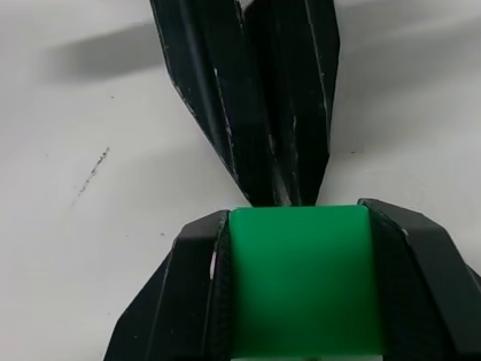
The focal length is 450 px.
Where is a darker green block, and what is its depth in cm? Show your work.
Location: (303, 278)
Edge pixels: (303, 207), (307, 358)
Apparent span = sqrt((307 - 303)^2 + (358 - 207)^2) = 151 px
True span: about 2.8 cm
Distance from the camera = focal length * true span / apparent span = 450 * 2.8 / 151 = 8.3 cm
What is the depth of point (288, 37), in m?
0.09
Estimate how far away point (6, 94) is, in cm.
14.1
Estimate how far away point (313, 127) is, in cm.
9.2
